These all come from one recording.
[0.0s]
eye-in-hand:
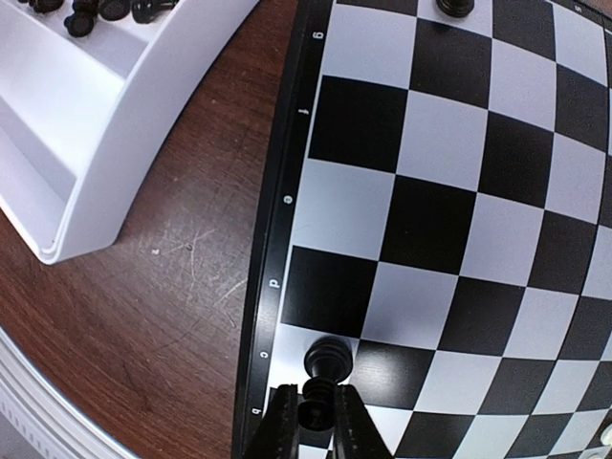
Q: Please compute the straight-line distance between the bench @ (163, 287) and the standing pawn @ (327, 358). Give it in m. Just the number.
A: 0.086
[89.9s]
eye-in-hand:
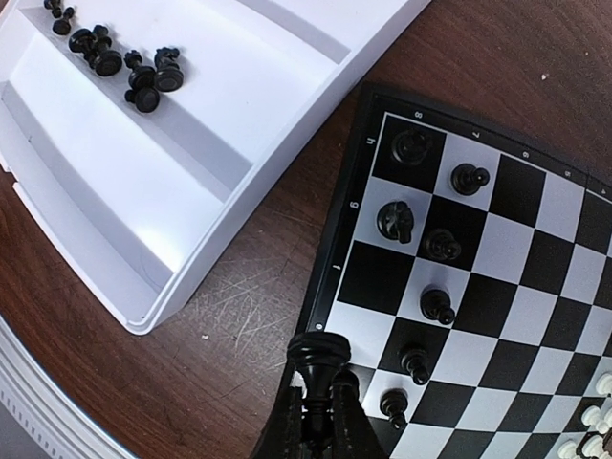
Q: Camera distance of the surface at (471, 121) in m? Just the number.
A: 0.144
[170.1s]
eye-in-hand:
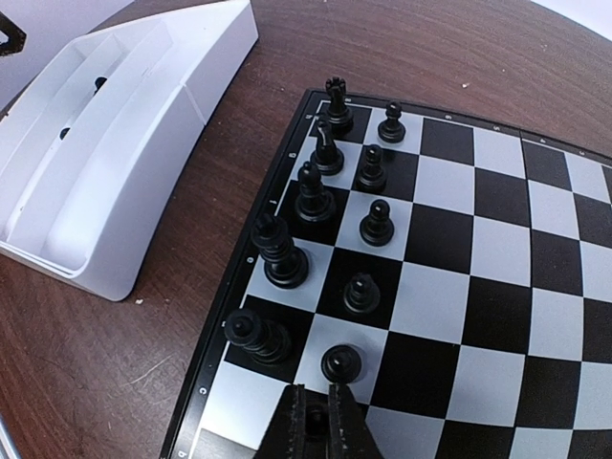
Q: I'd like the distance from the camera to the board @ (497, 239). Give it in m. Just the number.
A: 0.137
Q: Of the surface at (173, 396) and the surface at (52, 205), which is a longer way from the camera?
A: surface at (52, 205)
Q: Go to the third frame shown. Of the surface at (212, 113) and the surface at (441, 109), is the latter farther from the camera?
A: No
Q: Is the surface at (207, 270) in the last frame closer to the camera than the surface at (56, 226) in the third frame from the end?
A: No
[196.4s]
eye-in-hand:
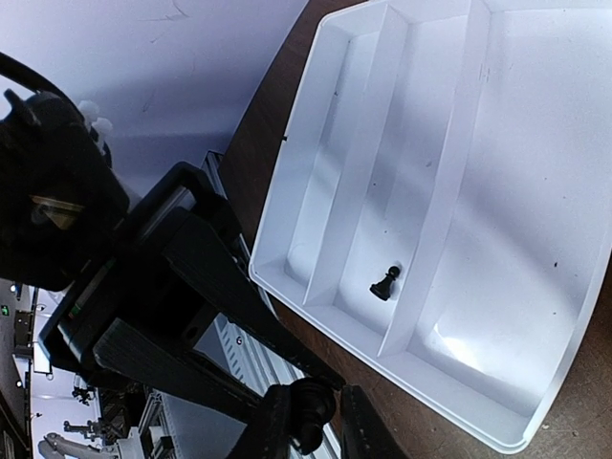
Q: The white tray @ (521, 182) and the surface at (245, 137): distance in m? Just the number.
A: 0.385
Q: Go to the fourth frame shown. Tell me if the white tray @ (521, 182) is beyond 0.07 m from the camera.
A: Yes
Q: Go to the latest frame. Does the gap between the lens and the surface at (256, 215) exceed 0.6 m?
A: No
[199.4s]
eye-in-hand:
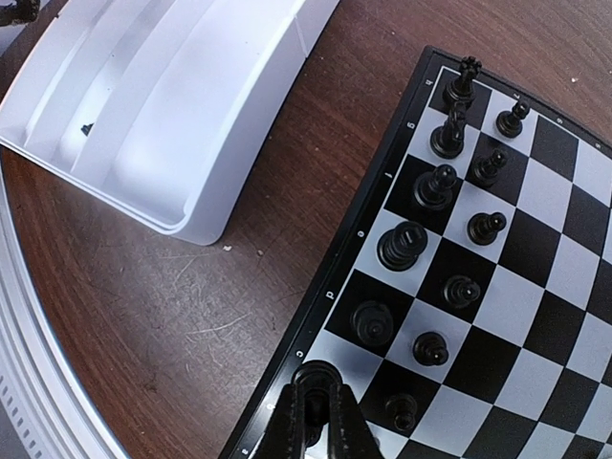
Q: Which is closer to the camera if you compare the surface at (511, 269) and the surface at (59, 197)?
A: surface at (511, 269)
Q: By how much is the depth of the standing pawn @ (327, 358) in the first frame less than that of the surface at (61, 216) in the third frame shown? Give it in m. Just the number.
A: 0.083
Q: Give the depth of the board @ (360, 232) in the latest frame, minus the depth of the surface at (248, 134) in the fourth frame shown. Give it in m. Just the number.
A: -0.302
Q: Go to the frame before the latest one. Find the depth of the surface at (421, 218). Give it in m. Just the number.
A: 0.216
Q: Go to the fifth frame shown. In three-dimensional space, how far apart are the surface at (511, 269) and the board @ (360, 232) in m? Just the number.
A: 0.078
